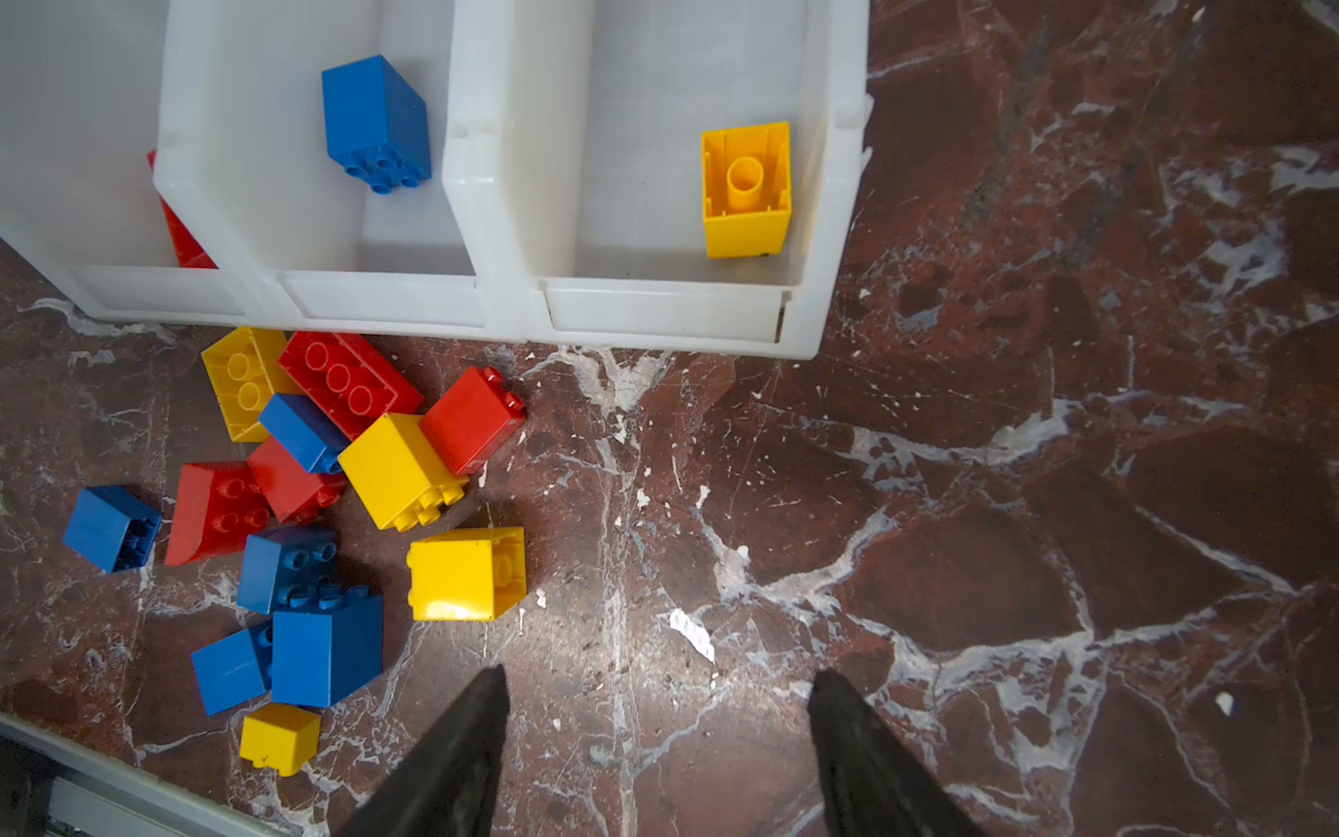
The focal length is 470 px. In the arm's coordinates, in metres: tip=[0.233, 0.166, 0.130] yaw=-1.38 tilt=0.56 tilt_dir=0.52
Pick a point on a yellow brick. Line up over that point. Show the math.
Yellow brick: at (467, 565)
Where the gripper would land: (703, 555)
Offset right in the image ≈ -0.098 m
Offset up in the image ≈ 0.000 m
Image right, in the arm's axes = (cos(yaw), sin(yaw)) = (cos(-1.38), sin(-1.38)) = (0.190, -0.982)
Image up, in the arm's axes = (-sin(yaw), cos(yaw)) = (0.982, 0.190)
Move = offset right · image right + offset up · image up = -0.098 · (0.190, -0.982) + 0.000 · (0.982, 0.190) = (-0.019, 0.096) m
Target = tip + move = (0.233, 0.166) + (-0.019, 0.096) = (0.214, 0.262) m
Distance to move = √((-0.019)² + 0.096²) = 0.098 m
Lined up before moving (within 0.02 m)? 0.098 ≥ 0.02, so no
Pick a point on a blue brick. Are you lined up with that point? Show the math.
Blue brick: at (230, 664)
Where the gripper would land: (703, 555)
Offset right in the image ≈ -0.241 m
Offset up in the image ≈ -0.056 m
Image right, in the arm's axes = (cos(yaw), sin(yaw)) = (cos(-1.38), sin(-1.38)) = (0.190, -0.982)
Image up, in the arm's axes = (-sin(yaw), cos(yaw)) = (0.982, 0.190)
Move = offset right · image right + offset up · image up = -0.241 · (0.190, -0.982) + (-0.056) · (0.982, 0.190) = (-0.101, 0.226) m
Target = tip + move = (0.233, 0.166) + (-0.101, 0.226) = (0.132, 0.392) m
Distance to move = √((-0.101)² + 0.226²) = 0.248 m
Lined up (within 0.02 m)? 0.248 ≥ 0.02, so no
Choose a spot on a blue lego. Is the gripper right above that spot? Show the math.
Blue lego: at (374, 106)
Where the gripper would land: (703, 555)
Offset right in the image ≈ -0.141 m
Offset up in the image ≈ 0.190 m
Image right, in the arm's axes = (cos(yaw), sin(yaw)) = (cos(-1.38), sin(-1.38)) = (0.190, -0.982)
Image up, in the arm's axes = (-sin(yaw), cos(yaw)) = (0.982, 0.190)
Move = offset right · image right + offset up · image up = -0.141 · (0.190, -0.982) + 0.190 · (0.982, 0.190) = (0.160, 0.175) m
Target = tip + move = (0.233, 0.166) + (0.160, 0.175) = (0.393, 0.341) m
Distance to move = √(0.160² + 0.175²) = 0.237 m
Lined up (within 0.02 m)? 0.237 ≥ 0.02, so no
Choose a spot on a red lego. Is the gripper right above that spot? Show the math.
Red lego: at (476, 416)
Where the gripper would land: (703, 555)
Offset right in the image ≈ -0.104 m
Offset up in the image ≈ 0.060 m
Image right, in the arm's axes = (cos(yaw), sin(yaw)) = (cos(-1.38), sin(-1.38)) = (0.190, -0.982)
Image up, in the arm's axes = (-sin(yaw), cos(yaw)) = (0.982, 0.190)
Move = offset right · image right + offset up · image up = -0.104 · (0.190, -0.982) + 0.060 · (0.982, 0.190) = (0.039, 0.114) m
Target = tip + move = (0.233, 0.166) + (0.039, 0.114) = (0.272, 0.280) m
Distance to move = √(0.039² + 0.114²) = 0.120 m
Lined up (within 0.02 m)? 0.120 ≥ 0.02, so no
